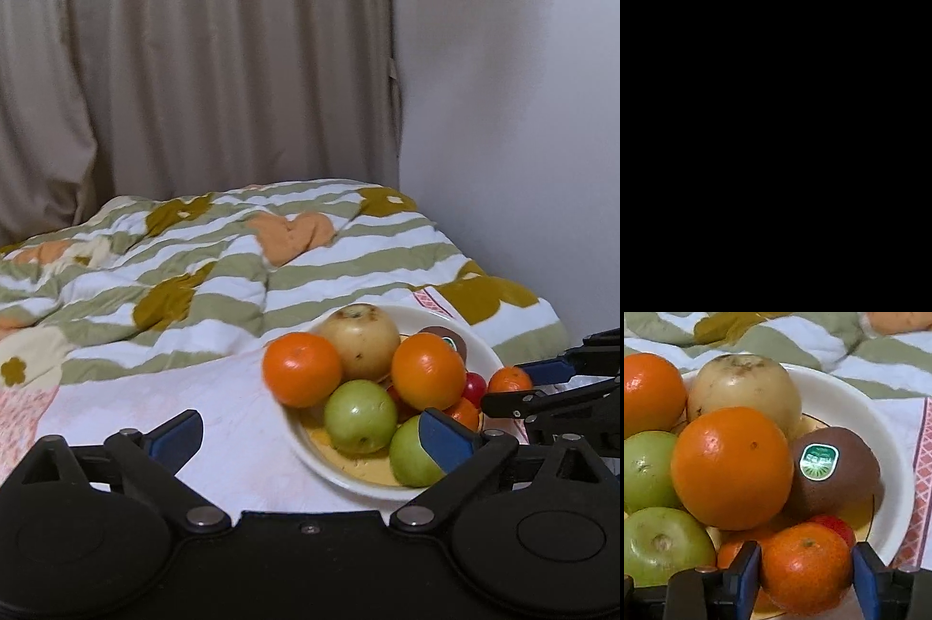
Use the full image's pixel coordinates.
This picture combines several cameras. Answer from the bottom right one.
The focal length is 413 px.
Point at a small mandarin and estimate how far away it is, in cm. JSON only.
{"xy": [807, 570], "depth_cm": 12.9}
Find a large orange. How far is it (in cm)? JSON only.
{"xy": [732, 468], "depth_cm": 17.8}
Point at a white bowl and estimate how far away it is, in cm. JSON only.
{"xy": [892, 482], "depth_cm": 22.6}
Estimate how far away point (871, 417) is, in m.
0.257
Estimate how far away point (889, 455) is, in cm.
23.7
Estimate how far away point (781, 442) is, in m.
0.190
